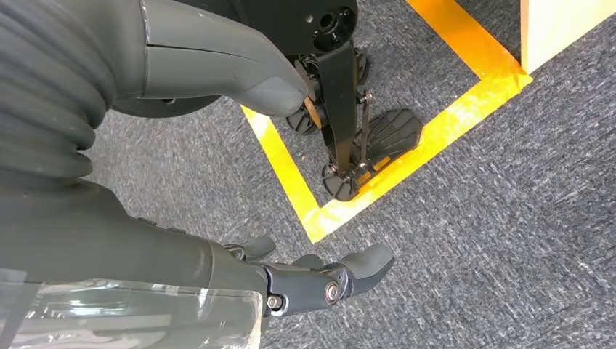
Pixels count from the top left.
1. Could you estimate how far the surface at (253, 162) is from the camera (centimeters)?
Close to 85.1 cm.
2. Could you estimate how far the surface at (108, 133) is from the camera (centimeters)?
Close to 135.1 cm.
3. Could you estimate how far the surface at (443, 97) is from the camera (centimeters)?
Close to 59.2 cm.
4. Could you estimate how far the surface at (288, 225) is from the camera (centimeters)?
Close to 75.6 cm.
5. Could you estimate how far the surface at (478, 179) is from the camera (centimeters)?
Close to 54.2 cm.
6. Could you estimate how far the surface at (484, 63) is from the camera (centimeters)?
Close to 55.9 cm.
